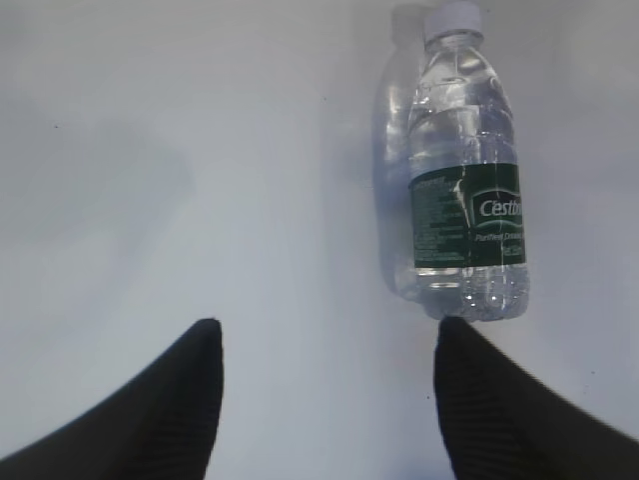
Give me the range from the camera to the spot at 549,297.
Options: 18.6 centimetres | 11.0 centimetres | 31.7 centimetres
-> 31.7 centimetres
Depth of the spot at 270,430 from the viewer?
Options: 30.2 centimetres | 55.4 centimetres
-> 30.2 centimetres
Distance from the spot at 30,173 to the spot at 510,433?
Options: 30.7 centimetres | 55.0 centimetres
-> 30.7 centimetres
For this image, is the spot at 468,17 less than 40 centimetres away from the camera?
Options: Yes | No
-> Yes
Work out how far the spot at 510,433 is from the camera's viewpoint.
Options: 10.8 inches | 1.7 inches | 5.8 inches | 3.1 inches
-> 3.1 inches
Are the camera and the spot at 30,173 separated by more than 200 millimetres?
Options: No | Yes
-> Yes
